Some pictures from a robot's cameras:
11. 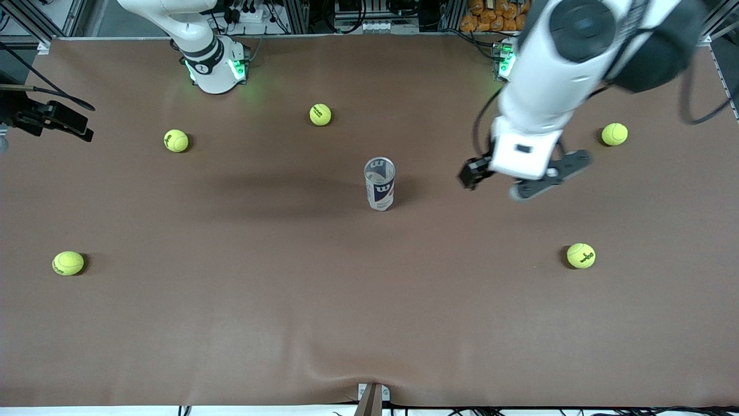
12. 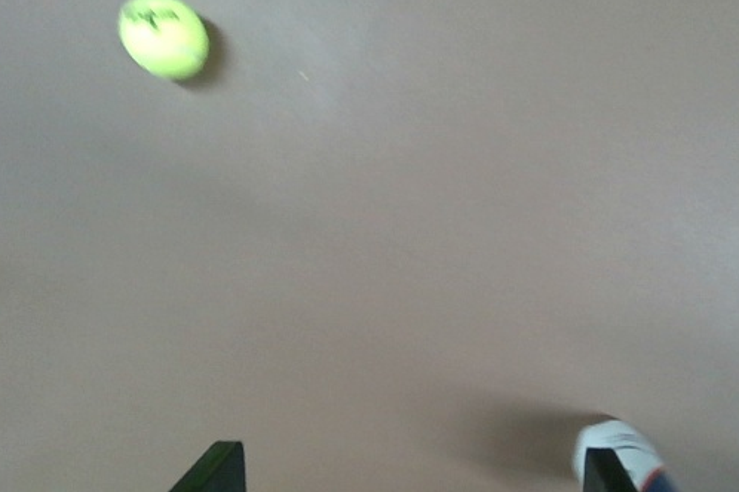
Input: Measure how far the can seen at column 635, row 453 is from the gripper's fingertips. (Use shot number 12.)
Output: 397 millimeters.
